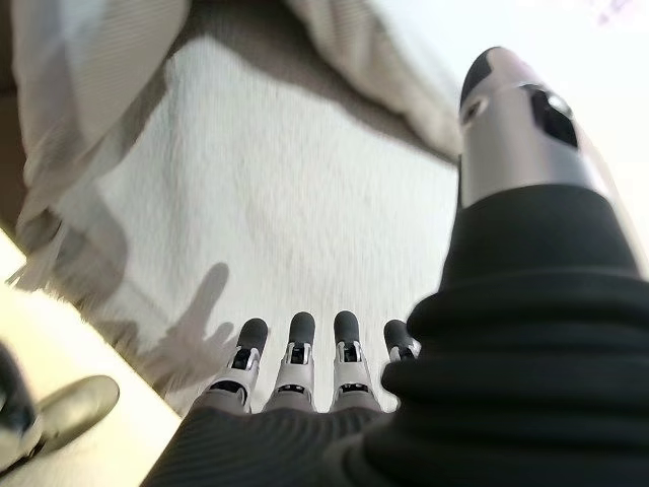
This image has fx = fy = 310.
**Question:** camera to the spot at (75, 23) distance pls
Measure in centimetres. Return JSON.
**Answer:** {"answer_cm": 22.2}

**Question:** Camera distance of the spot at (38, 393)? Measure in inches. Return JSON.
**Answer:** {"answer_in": 15.4}

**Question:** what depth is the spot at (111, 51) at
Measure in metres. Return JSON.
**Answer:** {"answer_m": 0.232}

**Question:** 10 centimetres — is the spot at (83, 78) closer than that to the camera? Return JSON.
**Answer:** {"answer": false}

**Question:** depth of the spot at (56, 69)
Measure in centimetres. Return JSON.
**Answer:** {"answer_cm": 22.6}

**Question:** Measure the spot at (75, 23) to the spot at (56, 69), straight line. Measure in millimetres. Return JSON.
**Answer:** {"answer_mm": 35}

